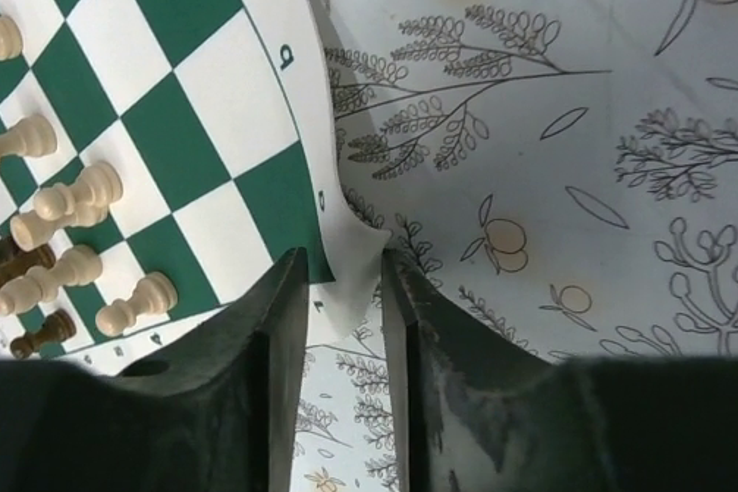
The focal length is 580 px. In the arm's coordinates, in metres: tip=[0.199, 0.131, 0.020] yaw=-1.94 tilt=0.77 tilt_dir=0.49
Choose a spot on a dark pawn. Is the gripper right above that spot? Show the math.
Dark pawn: pixel (56, 331)
Going straight down, the gripper lands at: (351, 258)
Gap right in the image: about -0.169 m
Gap up in the image: about -0.092 m
Image right, in the arm's axes = (cos(yaw), sin(yaw)) = (cos(-1.94), sin(-1.94)) = (-0.361, -0.933)
Image up, in the arm's axes = (-sin(yaw), cos(yaw)) = (0.933, -0.361)
Move = gap right * image right + gap up * image up = -0.169 * (-0.361, -0.933) + (-0.092) * (0.933, -0.361) = (-0.025, 0.191) m
New position = tip + move = (0.199, 0.131) + (-0.025, 0.191) = (0.174, 0.322) m
Distance to move = sqrt((-0.025)^2 + 0.191^2) = 0.193 m
Lined up (within 0.02 m)? 0.193 >= 0.02, so no
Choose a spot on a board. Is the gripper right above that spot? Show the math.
Board: pixel (163, 66)
Going straight down, the gripper lands at: (351, 258)
Gap right in the image: about -0.070 m
Gap up in the image: about 0.044 m
Image right, in the arm's axes = (cos(yaw), sin(yaw)) = (cos(-1.94), sin(-1.94)) = (-0.361, -0.933)
Image up, in the arm's axes = (-sin(yaw), cos(yaw)) = (0.933, -0.361)
Move = gap right * image right + gap up * image up = -0.070 * (-0.361, -0.933) + 0.044 * (0.933, -0.361) = (0.066, 0.049) m
New position = tip + move = (0.199, 0.131) + (0.066, 0.049) = (0.265, 0.180) m
Distance to move = sqrt(0.066^2 + 0.049^2) = 0.082 m
Lined up (within 0.02 m)? 0.082 >= 0.02, so no
